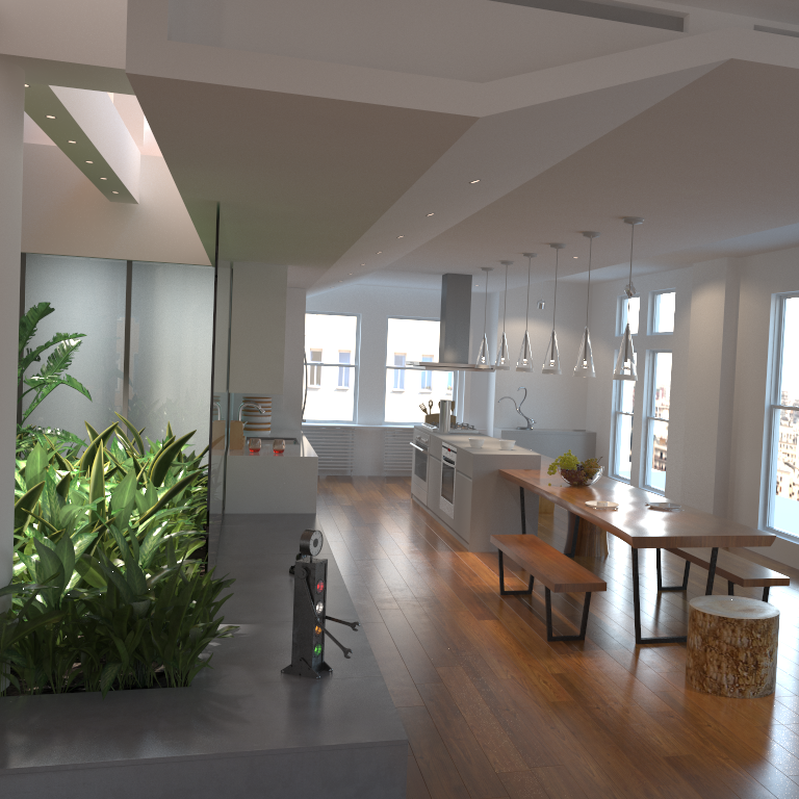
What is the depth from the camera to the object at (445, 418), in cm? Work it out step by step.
Edge pixels: (446, 399), (444, 433)
Physical size across the line of sight ≈ 35.0 cm
Size in pixels = √((446 - 444)² + (433 - 399)²) = 34 px
Focal length ≈ 920 px
Distance = focal length × physical size / size in pixels = 920 × 35.0 / 34 = 947.1 cm
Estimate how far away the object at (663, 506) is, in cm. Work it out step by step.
Edge pixels: (647, 505), (680, 507)
Physical size across the line of sight ≈ 22.0 cm
Size in pixels = √((680 - 647)² + (507 - 505)²) = 33 px
Distance = focal length × physical size / size in pixels = 920 × 22.0 / 33 = 613.3 cm
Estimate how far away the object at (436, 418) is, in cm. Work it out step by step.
Edge pixels: (424, 420), (456, 418)
Physical size across the line of sight ≈ 36.3 cm
Size in pixels = √((456 - 424)² + (420 - 418)²) = 32 px
Distance = focal length × physical size / size in pixels = 920 × 36.3 / 32 = 1043.6 cm
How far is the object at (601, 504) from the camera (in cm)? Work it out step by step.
Edge pixels: (584, 503), (618, 505)
Physical size across the line of sight ≈ 21.7 cm
Size in pixels = √((618 - 584)² + (505 - 503)²) = 34 px
Distance = focal length × physical size / size in pixels = 920 × 21.7 / 34 = 587.2 cm
